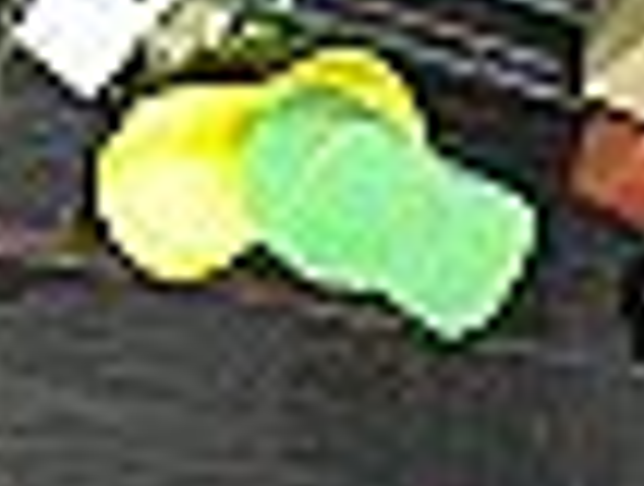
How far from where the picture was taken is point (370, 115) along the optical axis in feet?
2.25

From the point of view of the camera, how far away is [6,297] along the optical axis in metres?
0.92

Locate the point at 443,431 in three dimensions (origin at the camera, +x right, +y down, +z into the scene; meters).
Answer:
(0.119, 0.183, 1.043)

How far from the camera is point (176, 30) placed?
0.74 meters

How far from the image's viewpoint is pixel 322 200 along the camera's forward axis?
2.198 feet

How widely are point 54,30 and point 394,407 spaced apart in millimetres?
480

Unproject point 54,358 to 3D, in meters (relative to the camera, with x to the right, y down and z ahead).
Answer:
(-0.218, 0.097, 0.925)

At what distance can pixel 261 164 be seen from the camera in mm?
693

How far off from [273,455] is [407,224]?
339mm

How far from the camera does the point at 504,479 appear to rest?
41.53 inches

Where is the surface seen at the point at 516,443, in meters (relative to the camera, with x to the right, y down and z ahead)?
(0.196, 0.202, 1.072)

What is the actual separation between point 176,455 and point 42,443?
4.30 inches

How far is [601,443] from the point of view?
1112 millimetres

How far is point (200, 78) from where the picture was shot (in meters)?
0.79

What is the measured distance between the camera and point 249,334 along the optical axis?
1.00 meters

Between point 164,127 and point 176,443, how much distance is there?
1.070 ft
